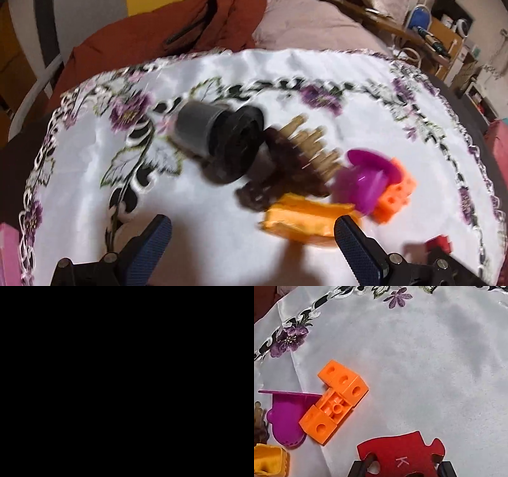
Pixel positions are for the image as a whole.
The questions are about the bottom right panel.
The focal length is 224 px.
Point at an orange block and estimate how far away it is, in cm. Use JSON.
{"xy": [333, 404], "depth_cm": 15.8}
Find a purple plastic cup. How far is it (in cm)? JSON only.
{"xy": [285, 414], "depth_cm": 15.9}
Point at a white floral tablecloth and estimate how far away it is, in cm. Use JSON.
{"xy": [479, 356], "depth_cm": 16.0}
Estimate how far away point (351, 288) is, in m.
0.247
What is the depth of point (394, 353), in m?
0.184
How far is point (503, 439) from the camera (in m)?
0.130
